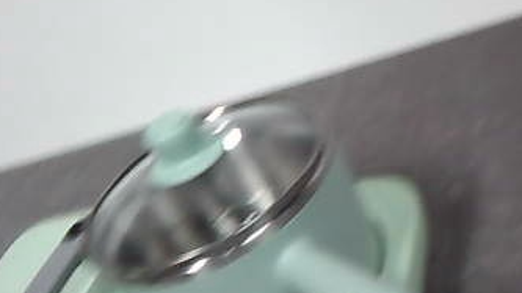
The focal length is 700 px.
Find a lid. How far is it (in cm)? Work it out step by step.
Position in the image: (223, 174)
Edge pixels: (94, 259), (300, 114)
Apparent size = √((300 - 94)² + (259 - 114)²) = 252 px
Real size ≈ 14.4 cm
Distance = focal length × real size / apparent size = 700 × 14.4 / 252 = 40.0 cm
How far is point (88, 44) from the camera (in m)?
0.87
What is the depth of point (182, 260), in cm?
35.2
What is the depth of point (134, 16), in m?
0.83
